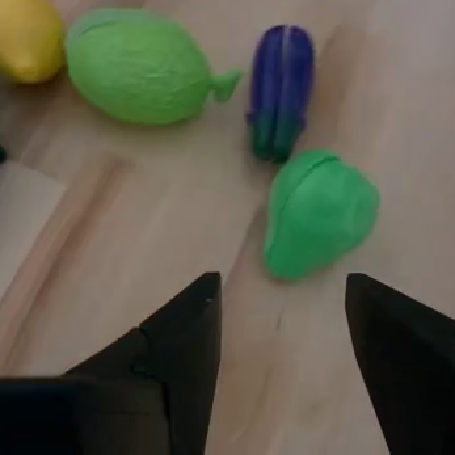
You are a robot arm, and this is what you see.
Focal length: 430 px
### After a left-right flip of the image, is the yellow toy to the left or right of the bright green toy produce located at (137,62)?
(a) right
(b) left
(a) right

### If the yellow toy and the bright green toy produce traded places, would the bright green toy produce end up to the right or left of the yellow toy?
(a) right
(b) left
(b) left

